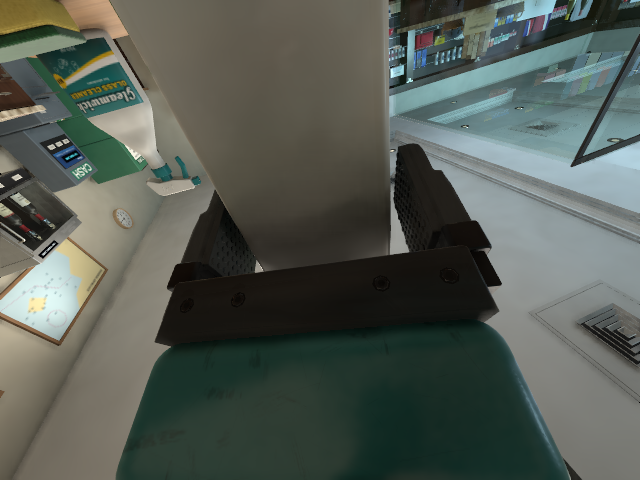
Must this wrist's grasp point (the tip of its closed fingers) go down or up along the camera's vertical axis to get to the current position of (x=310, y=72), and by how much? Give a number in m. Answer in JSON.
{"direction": "up", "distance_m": 0.018}

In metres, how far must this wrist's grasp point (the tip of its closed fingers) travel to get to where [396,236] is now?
2.569

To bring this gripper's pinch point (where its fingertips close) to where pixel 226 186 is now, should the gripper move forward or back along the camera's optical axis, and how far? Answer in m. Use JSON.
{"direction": "back", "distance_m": 0.044}

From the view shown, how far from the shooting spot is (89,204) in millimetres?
2716

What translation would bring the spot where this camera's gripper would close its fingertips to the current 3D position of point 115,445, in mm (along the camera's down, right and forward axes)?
(1325, -1290, 1288)

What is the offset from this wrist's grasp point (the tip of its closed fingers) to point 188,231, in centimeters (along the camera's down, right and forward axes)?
(-9.7, -193.1, 316.9)

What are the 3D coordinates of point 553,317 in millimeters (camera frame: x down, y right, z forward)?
(548, 1650, 1586)

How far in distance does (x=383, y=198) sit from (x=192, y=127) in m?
0.070

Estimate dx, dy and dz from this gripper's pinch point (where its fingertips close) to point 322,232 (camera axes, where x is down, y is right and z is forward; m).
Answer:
(0.025, 0.002, -0.030)

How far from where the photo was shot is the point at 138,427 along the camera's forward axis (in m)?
0.054

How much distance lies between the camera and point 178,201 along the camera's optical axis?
425.3 centimetres

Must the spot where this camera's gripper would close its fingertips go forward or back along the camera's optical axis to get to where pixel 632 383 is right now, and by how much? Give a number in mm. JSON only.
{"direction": "forward", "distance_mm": 1126}

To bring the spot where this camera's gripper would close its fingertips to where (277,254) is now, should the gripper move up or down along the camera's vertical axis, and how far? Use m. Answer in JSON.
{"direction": "down", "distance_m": 0.035}

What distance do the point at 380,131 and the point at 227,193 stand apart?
60 millimetres

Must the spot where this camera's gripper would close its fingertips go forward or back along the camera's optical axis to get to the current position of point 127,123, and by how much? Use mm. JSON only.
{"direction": "forward", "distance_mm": 272}

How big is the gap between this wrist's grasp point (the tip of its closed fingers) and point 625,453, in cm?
205.7

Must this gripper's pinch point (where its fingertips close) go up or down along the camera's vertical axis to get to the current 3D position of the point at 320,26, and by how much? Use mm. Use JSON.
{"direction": "up", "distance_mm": 25}

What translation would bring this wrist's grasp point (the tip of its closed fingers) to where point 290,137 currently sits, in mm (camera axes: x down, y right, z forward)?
(-5, -9, -56)

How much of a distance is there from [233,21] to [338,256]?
0.087 metres

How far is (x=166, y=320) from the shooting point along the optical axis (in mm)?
70
